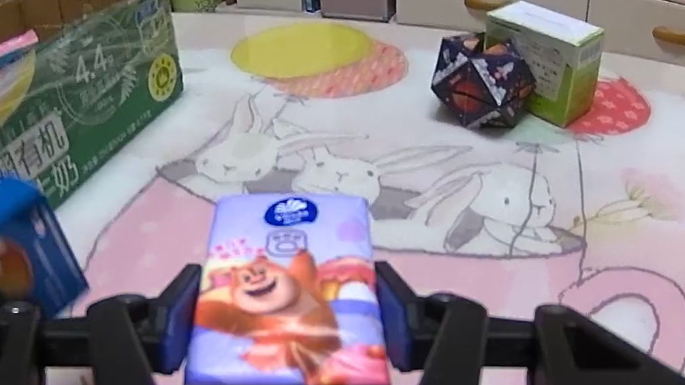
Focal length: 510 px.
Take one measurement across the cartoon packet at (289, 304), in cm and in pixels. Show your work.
Physical size: about 3.9 cm
Opposite edges: (197, 303), (379, 305)
Size in pixels = sqrt((379 - 197)^2 + (305 - 303)^2) = 182 px
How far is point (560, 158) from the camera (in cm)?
30.3
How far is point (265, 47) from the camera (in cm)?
48.7
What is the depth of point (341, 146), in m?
0.34
